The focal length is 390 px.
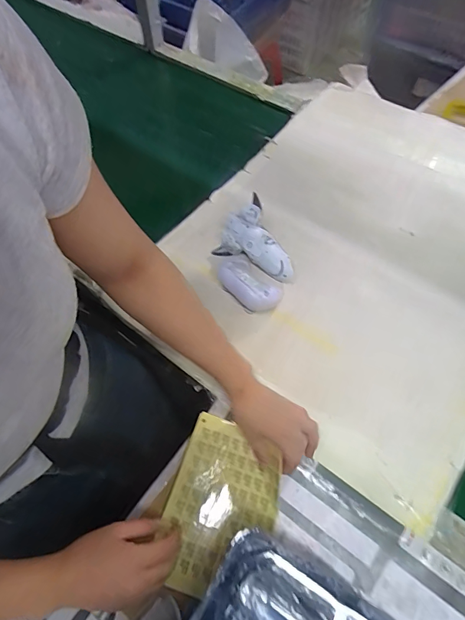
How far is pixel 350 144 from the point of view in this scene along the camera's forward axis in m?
0.857

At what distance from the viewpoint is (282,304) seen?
667 millimetres

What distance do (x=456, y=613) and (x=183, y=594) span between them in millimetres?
324

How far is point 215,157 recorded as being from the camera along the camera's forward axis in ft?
2.873

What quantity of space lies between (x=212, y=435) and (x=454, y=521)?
333mm

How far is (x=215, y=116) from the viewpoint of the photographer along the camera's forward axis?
3.108ft

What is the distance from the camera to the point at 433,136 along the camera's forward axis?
2.800 ft

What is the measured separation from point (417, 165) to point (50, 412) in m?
0.815

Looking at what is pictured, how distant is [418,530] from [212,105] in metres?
0.965

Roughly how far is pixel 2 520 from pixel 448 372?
2.008ft

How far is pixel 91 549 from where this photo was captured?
0.403m

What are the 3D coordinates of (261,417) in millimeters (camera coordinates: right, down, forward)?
(37, 136, 491)

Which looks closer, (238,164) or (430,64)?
(238,164)

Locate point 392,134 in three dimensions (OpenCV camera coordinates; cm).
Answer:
(35.6, -39.0, 86.3)

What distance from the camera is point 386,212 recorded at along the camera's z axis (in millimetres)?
766

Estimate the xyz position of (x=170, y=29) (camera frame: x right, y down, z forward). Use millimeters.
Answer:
(-210, -956, 1323)

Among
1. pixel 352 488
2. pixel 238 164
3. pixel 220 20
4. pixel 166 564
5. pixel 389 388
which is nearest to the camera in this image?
pixel 166 564

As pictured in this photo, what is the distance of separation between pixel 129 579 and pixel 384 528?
0.316 m

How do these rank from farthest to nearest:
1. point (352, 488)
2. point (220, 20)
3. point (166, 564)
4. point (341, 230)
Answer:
point (220, 20) → point (341, 230) → point (352, 488) → point (166, 564)

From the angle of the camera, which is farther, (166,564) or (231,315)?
(231,315)

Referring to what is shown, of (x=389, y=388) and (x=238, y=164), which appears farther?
(x=238, y=164)

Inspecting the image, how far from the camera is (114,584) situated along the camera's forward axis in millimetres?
392

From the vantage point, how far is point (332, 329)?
646mm
